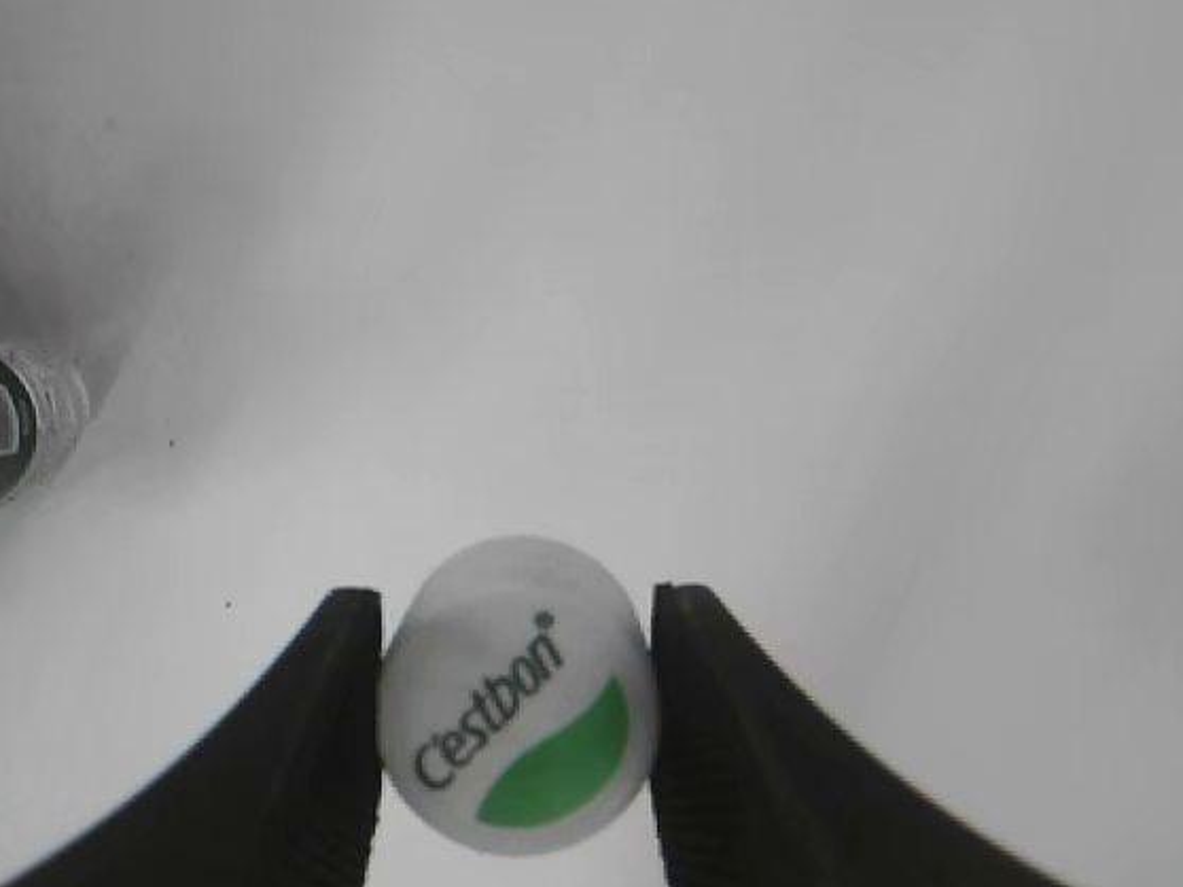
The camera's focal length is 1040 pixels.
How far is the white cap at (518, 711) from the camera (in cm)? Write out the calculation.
Physical span ≈ 3.4 cm
Endpoints: (518, 537), (518, 856)
Apparent span = 856 − 537 = 319 px
Depth = focal length × physical span ÷ apparent span = 1040 × 3.4 ÷ 319 = 11.1 cm
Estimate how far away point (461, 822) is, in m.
0.11
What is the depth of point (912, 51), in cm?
32.8
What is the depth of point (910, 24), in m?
0.33
